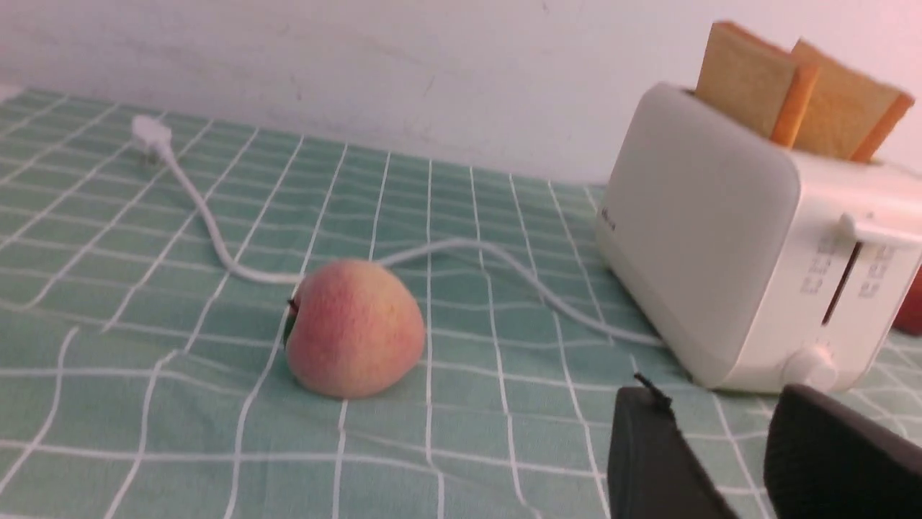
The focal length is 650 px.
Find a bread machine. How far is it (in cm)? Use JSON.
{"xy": [727, 238], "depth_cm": 42.1}
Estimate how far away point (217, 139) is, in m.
0.665
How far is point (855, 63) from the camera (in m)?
0.720
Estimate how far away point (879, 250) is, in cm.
39.4
